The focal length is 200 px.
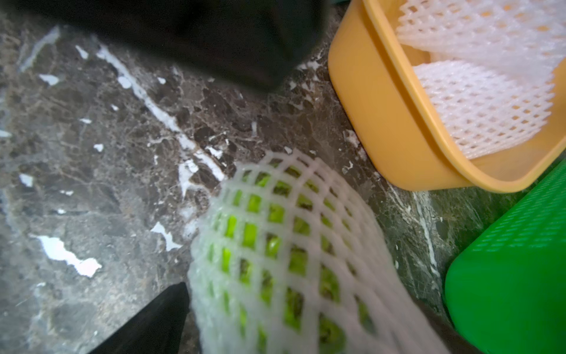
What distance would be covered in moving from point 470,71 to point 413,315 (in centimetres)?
15.8

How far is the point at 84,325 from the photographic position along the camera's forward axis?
0.097 meters

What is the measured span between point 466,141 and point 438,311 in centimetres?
12.4

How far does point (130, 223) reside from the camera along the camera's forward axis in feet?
0.363

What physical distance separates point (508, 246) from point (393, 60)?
0.143 metres

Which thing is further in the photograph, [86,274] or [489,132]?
[489,132]

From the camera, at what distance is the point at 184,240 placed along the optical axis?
4.59 inches

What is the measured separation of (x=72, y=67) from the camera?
0.117 meters

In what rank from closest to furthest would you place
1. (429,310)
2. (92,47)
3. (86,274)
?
(86,274) < (92,47) < (429,310)

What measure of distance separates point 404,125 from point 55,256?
19.8 cm

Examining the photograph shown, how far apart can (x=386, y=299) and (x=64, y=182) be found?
17.1cm

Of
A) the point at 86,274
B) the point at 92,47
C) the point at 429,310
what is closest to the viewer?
the point at 86,274

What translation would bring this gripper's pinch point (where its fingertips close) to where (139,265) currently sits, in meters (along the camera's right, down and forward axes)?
(-0.077, -0.008, 0.013)

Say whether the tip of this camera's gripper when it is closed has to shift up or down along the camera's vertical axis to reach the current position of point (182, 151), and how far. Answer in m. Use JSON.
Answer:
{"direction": "up", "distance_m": 0.068}

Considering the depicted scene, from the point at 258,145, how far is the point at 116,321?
0.120 m

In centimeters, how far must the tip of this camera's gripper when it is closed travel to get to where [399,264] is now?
11.1

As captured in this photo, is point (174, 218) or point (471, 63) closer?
point (174, 218)

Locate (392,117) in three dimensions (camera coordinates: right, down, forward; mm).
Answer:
(69, -37, 122)

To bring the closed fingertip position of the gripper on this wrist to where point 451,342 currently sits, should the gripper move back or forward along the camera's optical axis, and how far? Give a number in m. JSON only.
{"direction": "back", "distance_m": 0.036}

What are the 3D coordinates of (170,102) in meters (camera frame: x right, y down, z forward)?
(-0.072, -0.048, 0.129)

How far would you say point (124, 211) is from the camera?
11.1cm

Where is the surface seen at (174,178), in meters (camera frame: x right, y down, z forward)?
(-0.065, -0.002, 0.121)

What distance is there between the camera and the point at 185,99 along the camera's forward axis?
0.435 feet

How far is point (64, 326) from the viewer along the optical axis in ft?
0.312

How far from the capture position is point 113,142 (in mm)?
116

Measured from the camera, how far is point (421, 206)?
173mm
